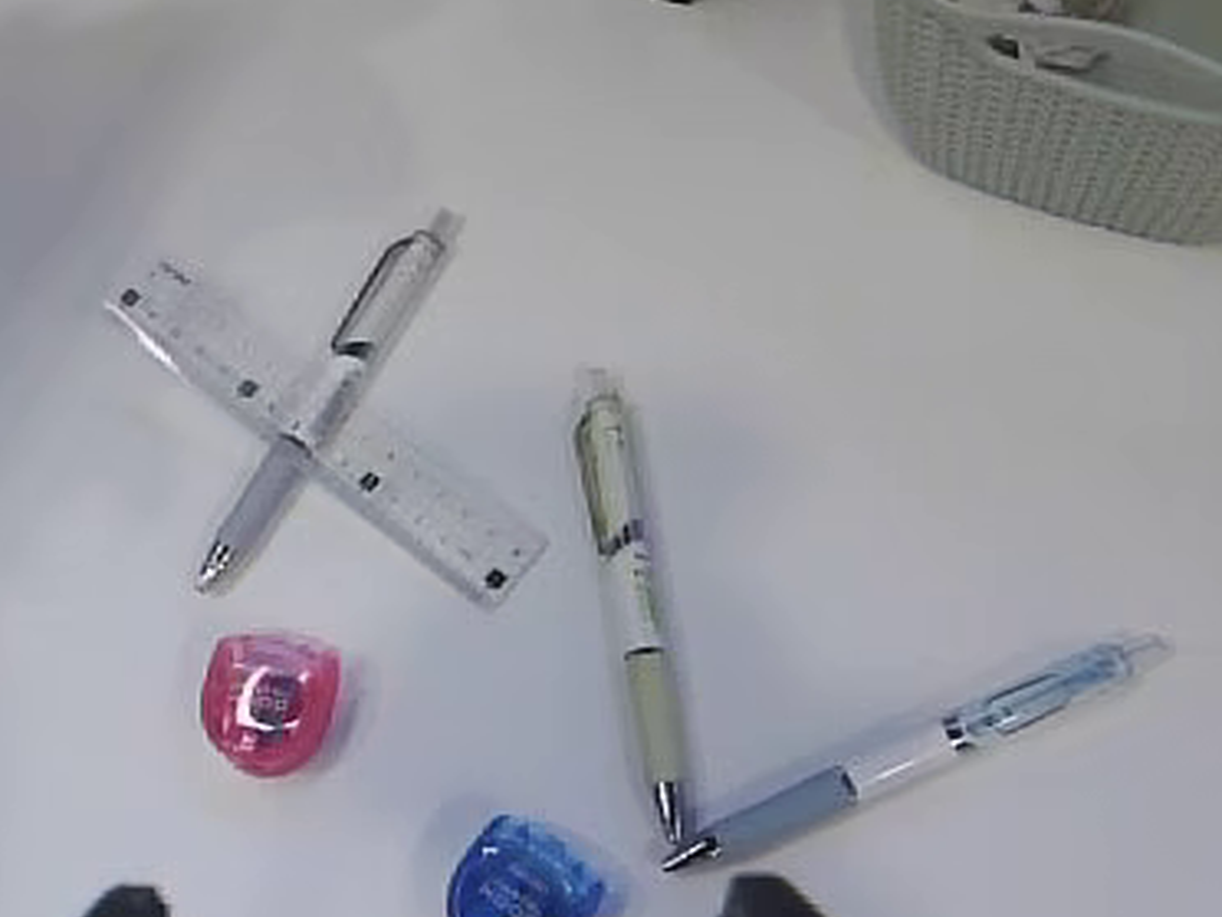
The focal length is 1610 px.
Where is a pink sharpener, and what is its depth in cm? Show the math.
Pixel: (267, 698)
Edges: (271, 635), (271, 774)
Apparent size = 774 - 635 = 139 px
Physical size ≈ 4.1 cm
Depth = focal length * physical size / apparent size = 1610 * 4.1 / 139 = 47.5 cm
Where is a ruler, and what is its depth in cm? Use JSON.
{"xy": [188, 323], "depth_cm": 51.7}
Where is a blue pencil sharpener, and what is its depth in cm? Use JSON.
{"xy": [523, 895], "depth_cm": 43.2}
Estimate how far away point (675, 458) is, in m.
0.49
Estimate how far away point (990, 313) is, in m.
0.49
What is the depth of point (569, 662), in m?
0.47
